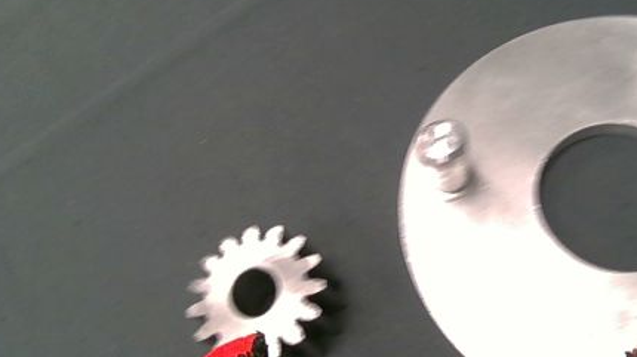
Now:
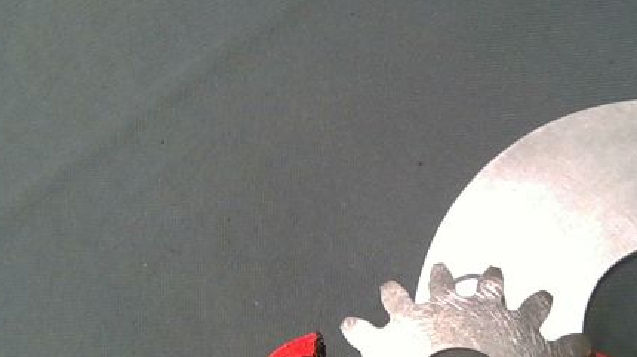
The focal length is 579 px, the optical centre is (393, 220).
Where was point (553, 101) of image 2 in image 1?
[530, 23]
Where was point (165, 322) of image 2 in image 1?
[217, 181]
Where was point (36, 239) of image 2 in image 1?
[125, 123]
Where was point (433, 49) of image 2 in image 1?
out of view
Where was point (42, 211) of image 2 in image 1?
[130, 103]
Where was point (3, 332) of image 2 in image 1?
[97, 188]
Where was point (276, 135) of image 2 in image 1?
[310, 49]
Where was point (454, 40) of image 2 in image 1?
out of view
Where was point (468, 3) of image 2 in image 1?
out of view
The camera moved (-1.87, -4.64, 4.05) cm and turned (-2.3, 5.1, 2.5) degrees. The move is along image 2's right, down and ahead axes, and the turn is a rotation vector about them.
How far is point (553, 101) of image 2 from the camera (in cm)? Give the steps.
In image 1: (530, 23)
Lens distortion: small
Corrected for the turn = (530, 23) rotated by (2.3, -5.1, -2.5) degrees = (469, -5)
Parallax in y = -5 - 101 = -106 px
Pixels from centre = -5 - 220 = -225 px
Depth = (focal length · move down - pixels from centre · move ahead) / parallax = (579 · (-4.64) - (-225) · 4.05) / (-106) = (-2686.56 - (-911.25)) / (-106) = -1775.31 / (-106) = 16.7 cm
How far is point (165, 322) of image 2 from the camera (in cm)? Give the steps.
In image 1: (217, 181)
Lens distortion: small
Corrected for the turn = (217, 181) rotated by (2.3, -5.1, -2.5) degrees = (156, 165)
Parallax in y = 165 - 322 = -157 px
Pixels from centre = 165 - 220 = -55 px
Depth = (focal length · move down - pixels from centre · move ahead) / parallax = (579 · (-4.64) - (-55) · 4.05) / (-157) = (-2686.56 - (-222.75)) / (-157) = -2463.81 / (-157) = 15.7 cm
